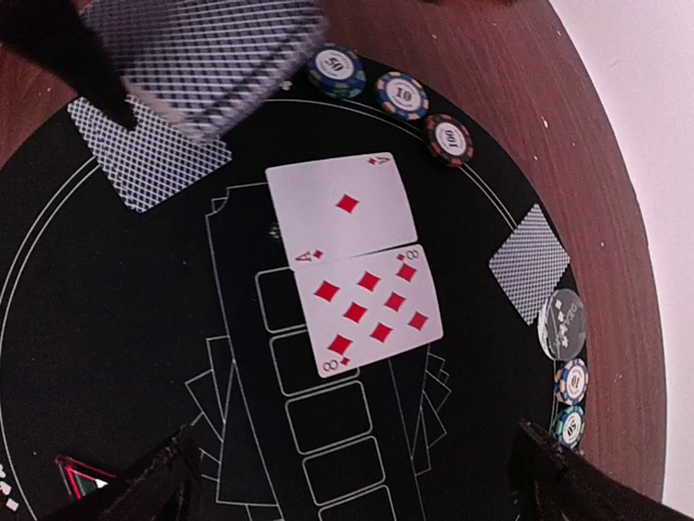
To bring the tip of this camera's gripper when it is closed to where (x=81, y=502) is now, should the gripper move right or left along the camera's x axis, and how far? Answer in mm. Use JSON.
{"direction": "left", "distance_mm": 57}

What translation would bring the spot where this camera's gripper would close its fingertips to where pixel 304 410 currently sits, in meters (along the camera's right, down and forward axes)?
(-0.028, 0.029, 0.096)

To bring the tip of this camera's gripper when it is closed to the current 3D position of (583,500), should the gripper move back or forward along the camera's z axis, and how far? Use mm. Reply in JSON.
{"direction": "back", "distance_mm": 38}

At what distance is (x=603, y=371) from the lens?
0.29m

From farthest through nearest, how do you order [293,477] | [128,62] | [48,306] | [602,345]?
[602,345] > [293,477] > [48,306] > [128,62]

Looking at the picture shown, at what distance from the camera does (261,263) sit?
19.4 cm

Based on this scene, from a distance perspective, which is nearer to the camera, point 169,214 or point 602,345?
point 169,214

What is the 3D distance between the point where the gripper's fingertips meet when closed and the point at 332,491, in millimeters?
123

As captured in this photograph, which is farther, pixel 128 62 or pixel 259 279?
pixel 259 279

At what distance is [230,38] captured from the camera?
0.306 ft

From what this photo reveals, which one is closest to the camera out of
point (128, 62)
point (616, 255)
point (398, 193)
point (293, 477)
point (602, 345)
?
point (128, 62)

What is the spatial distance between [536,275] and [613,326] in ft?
0.47

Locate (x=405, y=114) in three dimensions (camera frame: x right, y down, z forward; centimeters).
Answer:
(3.6, -9.7, 23.6)

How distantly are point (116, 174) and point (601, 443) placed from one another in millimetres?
462

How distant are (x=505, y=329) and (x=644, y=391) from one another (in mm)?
280

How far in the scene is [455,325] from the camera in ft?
0.76

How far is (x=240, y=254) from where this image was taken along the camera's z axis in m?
0.19

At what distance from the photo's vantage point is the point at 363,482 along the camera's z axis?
191mm

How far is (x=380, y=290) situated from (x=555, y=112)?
29.5cm

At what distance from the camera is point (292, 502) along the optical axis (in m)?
0.17

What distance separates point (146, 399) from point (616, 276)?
0.43 meters

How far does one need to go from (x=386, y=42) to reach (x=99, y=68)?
0.24 m

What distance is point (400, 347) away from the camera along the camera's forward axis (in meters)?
0.21

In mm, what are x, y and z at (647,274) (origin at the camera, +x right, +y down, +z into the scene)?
(378, 21, 365)

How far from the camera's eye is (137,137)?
0.580 feet

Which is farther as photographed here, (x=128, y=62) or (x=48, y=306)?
(x=48, y=306)

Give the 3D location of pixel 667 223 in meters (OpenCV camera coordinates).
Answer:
(0.416, -0.046, 0.361)
